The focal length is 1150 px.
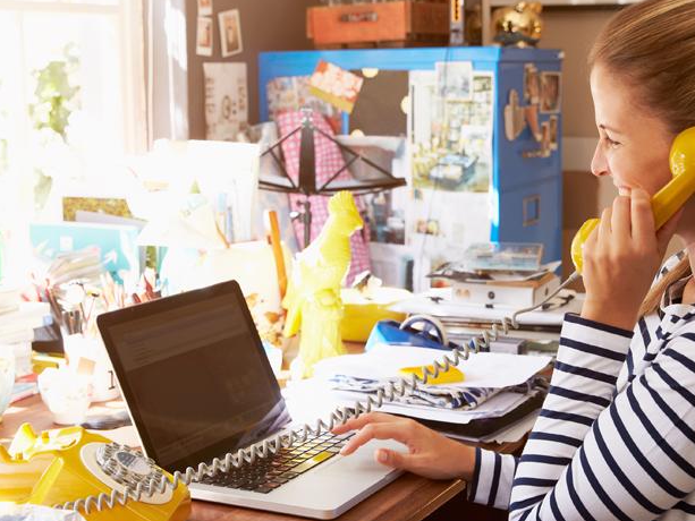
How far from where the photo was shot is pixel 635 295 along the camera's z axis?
1.20 metres

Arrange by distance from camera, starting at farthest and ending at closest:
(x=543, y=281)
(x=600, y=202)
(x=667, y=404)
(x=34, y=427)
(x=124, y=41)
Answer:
1. (x=600, y=202)
2. (x=124, y=41)
3. (x=543, y=281)
4. (x=34, y=427)
5. (x=667, y=404)

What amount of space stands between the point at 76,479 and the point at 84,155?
1542 mm

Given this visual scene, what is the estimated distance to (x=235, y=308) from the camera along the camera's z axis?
1.60 meters

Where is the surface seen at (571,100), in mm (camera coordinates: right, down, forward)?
(661, -473, 3364)

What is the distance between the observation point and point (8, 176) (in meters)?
2.49

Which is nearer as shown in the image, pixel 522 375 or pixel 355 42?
pixel 522 375

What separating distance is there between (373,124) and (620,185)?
62.9 inches

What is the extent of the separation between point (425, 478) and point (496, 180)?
1371 mm

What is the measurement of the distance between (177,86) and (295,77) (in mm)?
311

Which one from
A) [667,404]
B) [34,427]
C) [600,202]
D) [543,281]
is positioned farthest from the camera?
[600,202]

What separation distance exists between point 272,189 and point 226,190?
1.53 feet

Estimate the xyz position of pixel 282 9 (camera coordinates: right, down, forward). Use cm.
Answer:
(-17, -67, 311)

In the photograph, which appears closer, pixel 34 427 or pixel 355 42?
pixel 34 427

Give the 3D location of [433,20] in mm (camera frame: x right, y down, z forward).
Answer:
(219, -610, 2926)

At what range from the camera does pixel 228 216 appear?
220 centimetres

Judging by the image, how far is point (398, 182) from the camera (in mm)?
2783

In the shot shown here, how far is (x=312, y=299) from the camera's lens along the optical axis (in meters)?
1.92

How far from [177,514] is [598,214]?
2377mm

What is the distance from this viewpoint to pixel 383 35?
287cm

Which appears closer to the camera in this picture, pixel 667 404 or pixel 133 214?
pixel 667 404

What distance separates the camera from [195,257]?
6.68 ft

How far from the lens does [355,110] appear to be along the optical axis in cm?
284
